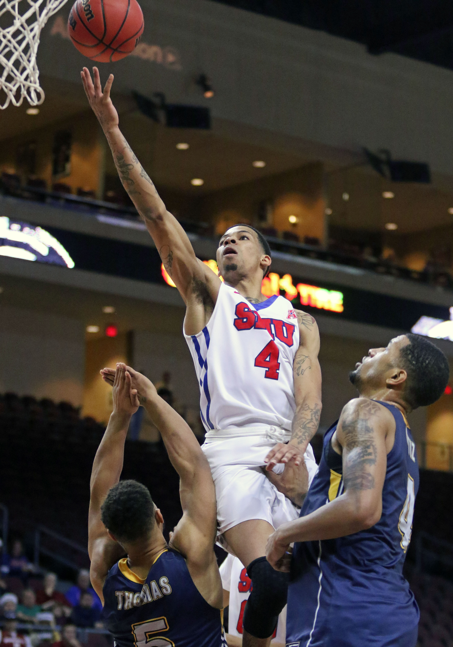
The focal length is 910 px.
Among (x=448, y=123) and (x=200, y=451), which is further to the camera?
(x=448, y=123)

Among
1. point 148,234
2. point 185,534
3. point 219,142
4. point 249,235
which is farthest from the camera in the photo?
point 219,142

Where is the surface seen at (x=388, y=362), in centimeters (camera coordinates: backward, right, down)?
(-338, 60, 15)

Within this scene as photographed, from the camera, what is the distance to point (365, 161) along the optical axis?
72.5 ft

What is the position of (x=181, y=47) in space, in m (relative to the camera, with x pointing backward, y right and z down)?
(-19.31, -0.95, -5.87)

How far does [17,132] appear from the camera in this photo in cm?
2133

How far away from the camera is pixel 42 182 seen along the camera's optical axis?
18.4 meters

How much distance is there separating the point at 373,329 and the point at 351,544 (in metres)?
17.6

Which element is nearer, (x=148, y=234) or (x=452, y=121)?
(x=148, y=234)

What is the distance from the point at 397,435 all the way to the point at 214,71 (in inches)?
690

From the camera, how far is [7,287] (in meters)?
18.1

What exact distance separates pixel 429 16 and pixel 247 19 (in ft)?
13.2

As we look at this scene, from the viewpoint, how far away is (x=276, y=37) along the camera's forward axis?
67.5 feet

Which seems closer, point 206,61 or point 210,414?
point 210,414

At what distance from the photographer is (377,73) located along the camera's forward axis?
21922mm

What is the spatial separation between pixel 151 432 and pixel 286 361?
55.4ft

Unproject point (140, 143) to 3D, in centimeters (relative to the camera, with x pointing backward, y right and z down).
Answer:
(-2100, -200, -416)

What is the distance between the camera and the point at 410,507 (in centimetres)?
331

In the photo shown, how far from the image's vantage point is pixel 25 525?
13.2 meters

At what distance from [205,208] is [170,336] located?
4.28 m

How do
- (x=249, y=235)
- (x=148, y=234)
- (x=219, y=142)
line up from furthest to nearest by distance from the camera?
1. (x=219, y=142)
2. (x=148, y=234)
3. (x=249, y=235)

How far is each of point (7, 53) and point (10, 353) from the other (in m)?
10.8

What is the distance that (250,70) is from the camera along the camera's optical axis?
2006 cm
